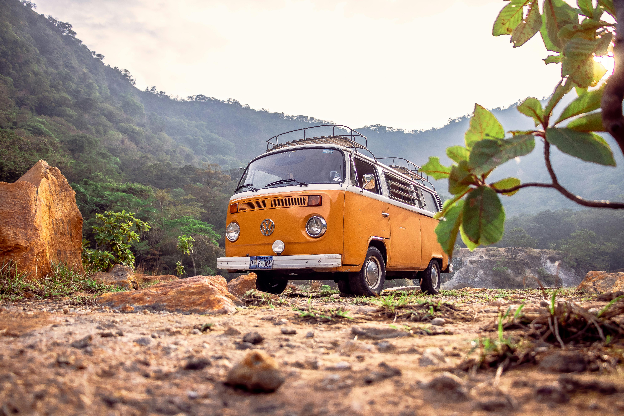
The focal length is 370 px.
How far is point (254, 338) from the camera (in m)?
2.01
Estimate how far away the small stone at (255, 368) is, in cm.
126.0
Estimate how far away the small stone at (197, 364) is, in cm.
150.2
